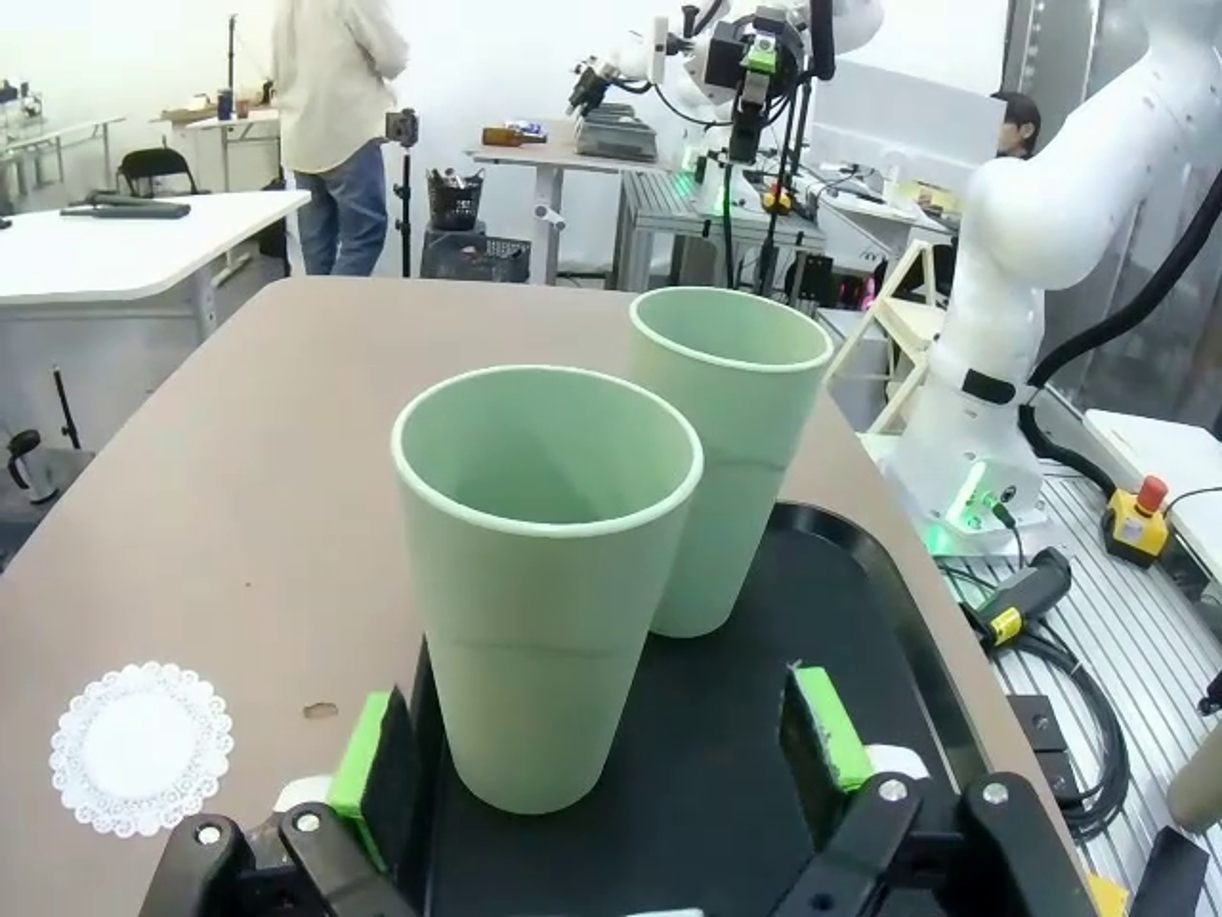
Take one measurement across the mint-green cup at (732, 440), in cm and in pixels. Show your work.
Real size ≈ 15.5 cm
Edge pixels: (732, 293), (732, 608)
Size in pixels = 608 - 293 = 315 px
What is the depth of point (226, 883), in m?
0.077
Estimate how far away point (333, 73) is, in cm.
157.4
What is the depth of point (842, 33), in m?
0.589
